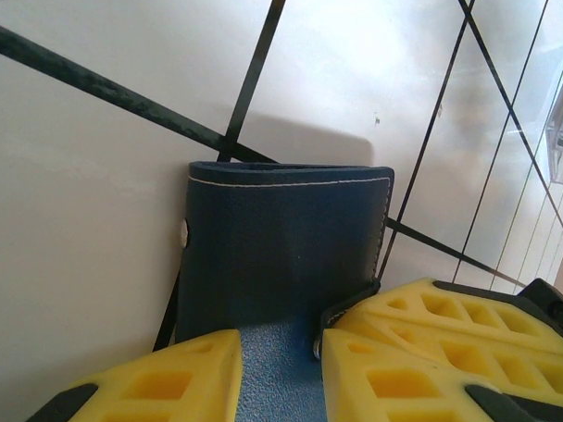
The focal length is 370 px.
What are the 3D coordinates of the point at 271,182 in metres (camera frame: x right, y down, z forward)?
(-0.002, -0.006, 0.083)

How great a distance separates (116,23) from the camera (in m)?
0.07

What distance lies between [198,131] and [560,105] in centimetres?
35.9

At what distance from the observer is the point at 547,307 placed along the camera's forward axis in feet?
0.44

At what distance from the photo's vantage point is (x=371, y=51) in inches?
4.78

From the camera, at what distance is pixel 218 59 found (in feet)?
0.27

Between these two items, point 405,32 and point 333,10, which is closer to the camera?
point 333,10

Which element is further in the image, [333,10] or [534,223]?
[534,223]

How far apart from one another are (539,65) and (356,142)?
0.22 meters

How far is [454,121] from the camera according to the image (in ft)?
0.59

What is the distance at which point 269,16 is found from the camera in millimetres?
90

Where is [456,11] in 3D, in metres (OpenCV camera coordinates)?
(0.074, -0.085, 0.156)

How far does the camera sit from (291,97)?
10.1 cm

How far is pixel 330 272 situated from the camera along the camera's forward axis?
0.345 ft

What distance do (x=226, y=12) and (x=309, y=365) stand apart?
98 mm

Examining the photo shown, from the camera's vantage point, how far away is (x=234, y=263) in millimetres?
84

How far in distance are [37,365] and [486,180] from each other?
0.820 ft

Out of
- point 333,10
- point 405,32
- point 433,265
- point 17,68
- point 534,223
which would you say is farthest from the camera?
point 534,223

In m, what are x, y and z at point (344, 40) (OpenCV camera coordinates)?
(0.019, -0.052, 0.111)

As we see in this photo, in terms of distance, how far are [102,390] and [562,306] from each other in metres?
0.15

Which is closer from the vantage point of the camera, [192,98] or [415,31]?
[192,98]

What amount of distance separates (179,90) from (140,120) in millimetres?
11

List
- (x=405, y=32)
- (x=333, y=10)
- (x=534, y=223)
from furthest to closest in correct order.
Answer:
(x=534, y=223)
(x=405, y=32)
(x=333, y=10)
